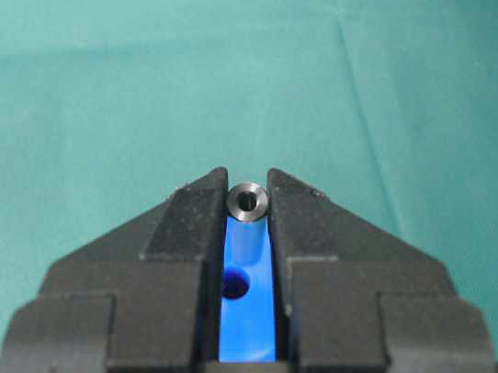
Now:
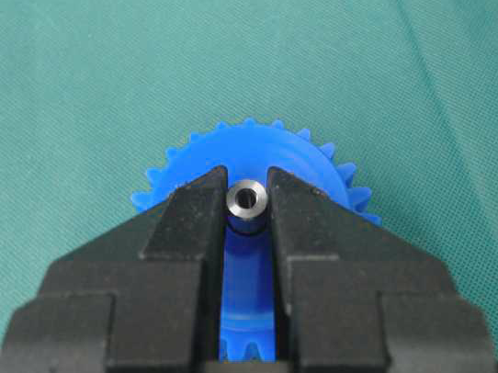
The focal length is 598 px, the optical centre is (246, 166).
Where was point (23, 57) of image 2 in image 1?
[56, 139]
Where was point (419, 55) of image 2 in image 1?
[371, 149]
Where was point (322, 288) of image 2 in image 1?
on the gripper
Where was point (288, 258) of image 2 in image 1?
on the gripper
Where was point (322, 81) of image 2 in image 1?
[294, 168]
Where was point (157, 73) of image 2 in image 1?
[164, 157]
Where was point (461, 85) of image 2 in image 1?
[402, 175]
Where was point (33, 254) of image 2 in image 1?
hidden
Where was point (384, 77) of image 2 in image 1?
[343, 166]
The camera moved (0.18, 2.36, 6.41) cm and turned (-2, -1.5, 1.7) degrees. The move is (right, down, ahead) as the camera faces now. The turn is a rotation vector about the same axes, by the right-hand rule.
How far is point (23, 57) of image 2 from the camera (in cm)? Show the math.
Same point in image 1: (56, 139)
Lens distortion: small
Corrected for the turn = (56, 139) rotated by (2, 1.5, -1.7) degrees = (72, 124)
Shift in y = 124 − 57 = 67 px
Pixels from centre = 124 − 166 = -42 px
Depth = (focal length × move down − pixels from centre × move ahead) ÷ shift = (598 × 2.36 − (-42) × 6.41) ÷ 67 = (1411.28 − (-269.22)) ÷ 67 = 1680.5 ÷ 67 = 25.1 cm
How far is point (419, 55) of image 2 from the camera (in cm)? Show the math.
Same point in image 1: (371, 149)
Lens distortion: small
Corrected for the turn = (371, 149) rotated by (2, 1.5, -1.7) degrees = (387, 124)
Shift in y = 124 − 55 = 69 px
Pixels from centre = 124 − 166 = -42 px
Depth = (focal length × move down − pixels from centre × move ahead) ÷ shift = (598 × 2.36 − (-42) × 6.41) ÷ 69 = (1411.28 − (-269.22)) ÷ 69 = 1680.5 ÷ 69 = 24.4 cm
